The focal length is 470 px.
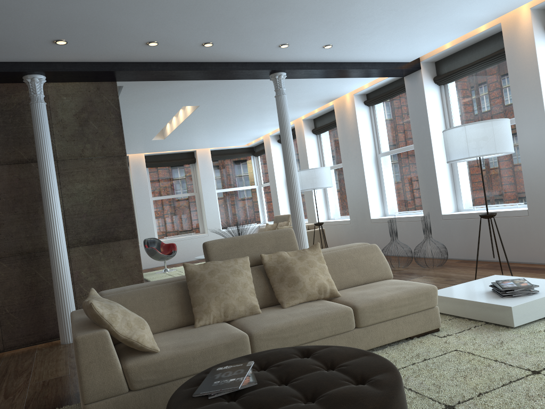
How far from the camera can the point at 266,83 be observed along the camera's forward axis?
7098mm

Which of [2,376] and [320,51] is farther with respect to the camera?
[320,51]

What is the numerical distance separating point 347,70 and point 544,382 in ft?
16.5

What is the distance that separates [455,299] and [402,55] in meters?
3.99

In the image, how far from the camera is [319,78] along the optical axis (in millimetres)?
6814

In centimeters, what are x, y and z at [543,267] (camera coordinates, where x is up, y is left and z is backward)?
(-74, -317, -552)

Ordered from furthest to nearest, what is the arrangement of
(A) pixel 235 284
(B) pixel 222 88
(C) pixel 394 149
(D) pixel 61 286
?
1. (C) pixel 394 149
2. (B) pixel 222 88
3. (D) pixel 61 286
4. (A) pixel 235 284

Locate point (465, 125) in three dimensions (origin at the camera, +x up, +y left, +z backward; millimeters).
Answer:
(831, -2047, -4994)

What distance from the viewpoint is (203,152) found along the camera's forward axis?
43.1ft

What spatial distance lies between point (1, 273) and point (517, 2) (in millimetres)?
6359

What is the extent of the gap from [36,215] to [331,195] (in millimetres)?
6572

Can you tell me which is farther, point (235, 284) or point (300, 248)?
point (300, 248)

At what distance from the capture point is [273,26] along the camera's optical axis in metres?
4.90

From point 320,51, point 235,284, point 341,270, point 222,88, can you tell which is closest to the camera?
point 235,284

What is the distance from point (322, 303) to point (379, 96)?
19.1ft

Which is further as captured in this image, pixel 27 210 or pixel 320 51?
pixel 320 51

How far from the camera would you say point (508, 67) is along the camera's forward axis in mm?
5796

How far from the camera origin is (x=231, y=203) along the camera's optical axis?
1371 centimetres

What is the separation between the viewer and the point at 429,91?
23.5 feet

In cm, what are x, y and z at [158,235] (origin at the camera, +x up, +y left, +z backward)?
(-85, 309, -1282)

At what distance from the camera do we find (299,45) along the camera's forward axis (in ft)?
18.3

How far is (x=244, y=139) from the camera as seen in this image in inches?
483

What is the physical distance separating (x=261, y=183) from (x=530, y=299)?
10863mm
